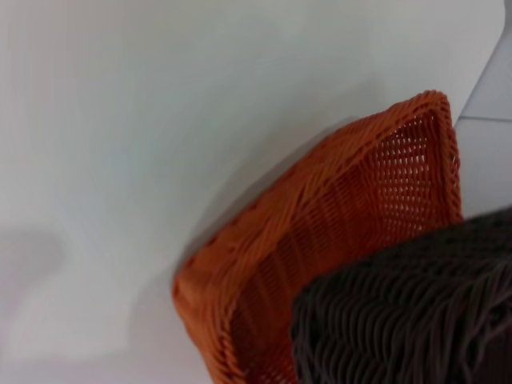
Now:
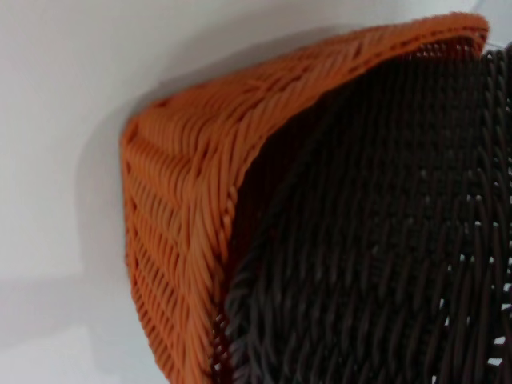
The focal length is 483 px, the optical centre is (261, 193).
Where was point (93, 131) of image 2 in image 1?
[131, 300]
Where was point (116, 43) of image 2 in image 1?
[134, 239]
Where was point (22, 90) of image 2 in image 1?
[76, 290]
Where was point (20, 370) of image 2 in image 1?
out of view
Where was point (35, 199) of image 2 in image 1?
[99, 357]
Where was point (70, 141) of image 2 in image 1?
[116, 311]
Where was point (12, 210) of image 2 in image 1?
[85, 369]
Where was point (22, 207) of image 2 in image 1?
[92, 365]
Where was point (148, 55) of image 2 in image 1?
[160, 238]
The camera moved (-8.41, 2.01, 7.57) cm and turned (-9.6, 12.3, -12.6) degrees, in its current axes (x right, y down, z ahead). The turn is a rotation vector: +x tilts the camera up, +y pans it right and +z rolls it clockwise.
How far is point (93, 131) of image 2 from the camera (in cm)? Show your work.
Match in image 1: (131, 300)
Lens distortion: small
Corrected for the turn = (131, 300) rotated by (9.6, -12.3, 12.6) degrees = (2, 179)
Parallax in x = 2 - 93 = -91 px
Pixels from centre = 2 - 261 = -259 px
Depth = (focal length × move right - pixels from centre × move ahead) / parallax = (483 × (-8.41) - (-259) × 7.57) / (-91) = (-4062.03 - (-1960.63)) / (-91) = -2101.4 / (-91) = 23.1 cm
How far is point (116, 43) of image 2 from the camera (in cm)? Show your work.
Match in image 1: (134, 239)
Lens distortion: small
Corrected for the turn = (134, 239) rotated by (9.6, -12.3, 12.6) degrees = (16, 115)
Parallax in x = 16 - 116 = -100 px
Pixels from centre = 16 - 261 = -245 px
Depth = (focal length × move right - pixels from centre × move ahead) / parallax = (483 × (-8.41) - (-245) × 7.57) / (-100) = (-4062.03 - (-1854.65)) / (-100) = -2207.38 / (-100) = 22.1 cm
